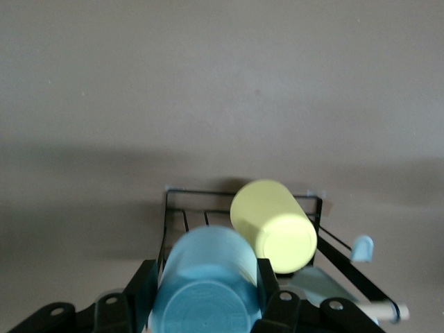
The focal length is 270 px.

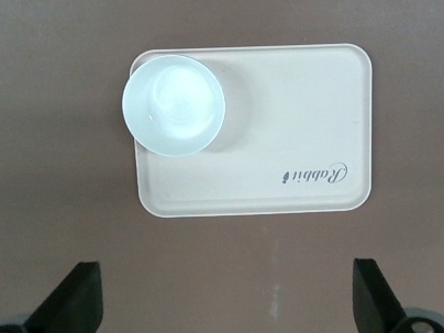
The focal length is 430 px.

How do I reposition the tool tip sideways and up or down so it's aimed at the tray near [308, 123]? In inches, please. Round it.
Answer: right: 3 inches, up: 0 inches
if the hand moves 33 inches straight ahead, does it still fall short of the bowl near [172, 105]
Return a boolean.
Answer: false
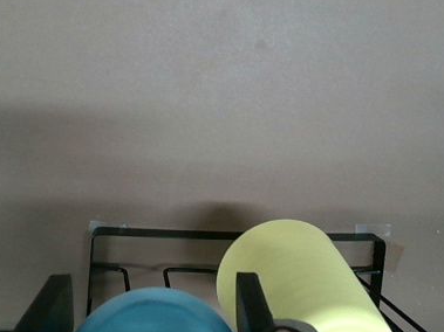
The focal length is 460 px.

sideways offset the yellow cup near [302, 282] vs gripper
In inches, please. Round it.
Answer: right: 3 inches
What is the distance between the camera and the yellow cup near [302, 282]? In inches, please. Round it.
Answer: 8 inches
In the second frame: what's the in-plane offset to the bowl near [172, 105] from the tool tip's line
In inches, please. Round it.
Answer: left: 4 inches, up: 1 inch
